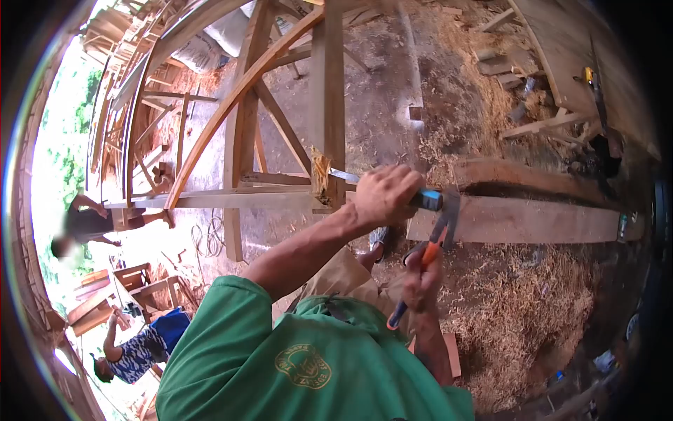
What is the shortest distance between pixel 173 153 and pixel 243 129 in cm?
214.4

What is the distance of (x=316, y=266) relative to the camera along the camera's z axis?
34.9 centimetres

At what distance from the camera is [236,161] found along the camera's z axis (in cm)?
63.6

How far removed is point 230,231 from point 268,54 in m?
0.547

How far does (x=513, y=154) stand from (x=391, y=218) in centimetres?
138.9

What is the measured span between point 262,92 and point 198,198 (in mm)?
443

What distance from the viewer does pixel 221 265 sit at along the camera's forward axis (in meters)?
1.739

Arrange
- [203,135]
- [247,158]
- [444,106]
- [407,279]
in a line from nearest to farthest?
[407,279] < [203,135] < [247,158] < [444,106]

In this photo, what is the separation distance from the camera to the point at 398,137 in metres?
1.230

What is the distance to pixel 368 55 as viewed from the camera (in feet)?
4.024

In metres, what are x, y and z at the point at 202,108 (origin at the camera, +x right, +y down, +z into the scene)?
(-1.302, -1.024, 1.568)

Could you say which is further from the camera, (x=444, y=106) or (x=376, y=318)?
(x=444, y=106)

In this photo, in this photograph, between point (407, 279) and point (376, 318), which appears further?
point (376, 318)

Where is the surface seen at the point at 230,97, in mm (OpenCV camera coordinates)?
(-250, -271, 399)

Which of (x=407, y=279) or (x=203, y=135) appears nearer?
(x=407, y=279)

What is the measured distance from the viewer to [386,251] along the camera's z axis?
51.47 inches

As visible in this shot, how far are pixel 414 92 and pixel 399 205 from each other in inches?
48.88

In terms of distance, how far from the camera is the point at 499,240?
0.913 meters

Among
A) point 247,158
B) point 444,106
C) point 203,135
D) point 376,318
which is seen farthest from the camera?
point 444,106

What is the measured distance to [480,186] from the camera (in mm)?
1046

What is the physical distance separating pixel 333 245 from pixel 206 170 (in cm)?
186.8

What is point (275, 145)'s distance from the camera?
4.954 ft

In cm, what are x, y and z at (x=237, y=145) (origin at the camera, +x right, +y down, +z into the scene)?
(-33.4, -23.0, 63.2)
